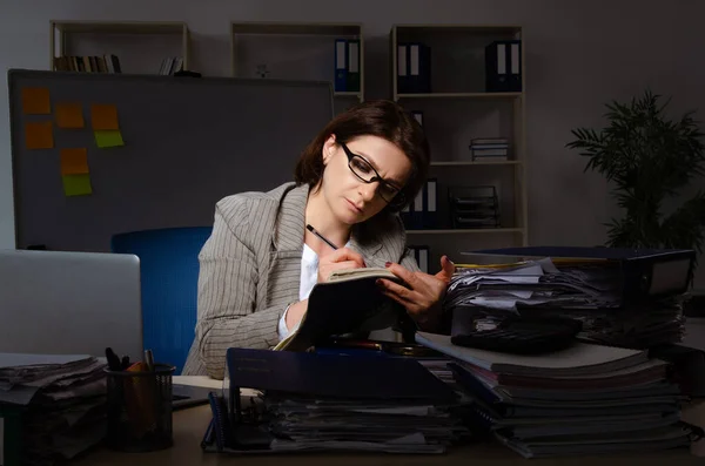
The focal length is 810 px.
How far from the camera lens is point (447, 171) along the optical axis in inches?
193

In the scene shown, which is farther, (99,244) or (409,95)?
(409,95)

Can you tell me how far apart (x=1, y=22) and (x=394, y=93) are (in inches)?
90.3

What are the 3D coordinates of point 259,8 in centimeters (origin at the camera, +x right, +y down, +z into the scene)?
(-56, -134, 482)

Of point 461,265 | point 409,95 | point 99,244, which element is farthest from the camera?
point 409,95

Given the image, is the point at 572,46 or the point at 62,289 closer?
the point at 62,289

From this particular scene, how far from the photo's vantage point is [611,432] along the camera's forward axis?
796 millimetres

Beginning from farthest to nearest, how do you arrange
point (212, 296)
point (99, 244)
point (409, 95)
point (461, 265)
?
point (409, 95)
point (99, 244)
point (212, 296)
point (461, 265)

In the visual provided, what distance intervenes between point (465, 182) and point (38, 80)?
9.31 ft

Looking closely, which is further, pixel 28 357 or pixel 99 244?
pixel 99 244

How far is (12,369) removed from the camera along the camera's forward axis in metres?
0.82

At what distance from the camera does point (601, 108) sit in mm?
4949

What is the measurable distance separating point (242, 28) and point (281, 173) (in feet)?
6.84

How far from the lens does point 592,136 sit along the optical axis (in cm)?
477

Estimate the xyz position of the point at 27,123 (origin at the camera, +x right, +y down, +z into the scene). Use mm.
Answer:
(-1099, -370, 2727)

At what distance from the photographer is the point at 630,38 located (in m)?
4.98

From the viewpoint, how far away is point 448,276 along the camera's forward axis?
1.49m

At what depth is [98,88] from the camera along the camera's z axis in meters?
2.76

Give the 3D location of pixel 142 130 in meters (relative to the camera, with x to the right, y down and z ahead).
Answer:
(-0.74, -0.36, 2.84)

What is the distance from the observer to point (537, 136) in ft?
16.2

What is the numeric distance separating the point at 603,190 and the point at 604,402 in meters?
4.41

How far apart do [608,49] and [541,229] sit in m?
1.18

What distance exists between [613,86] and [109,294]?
447 centimetres
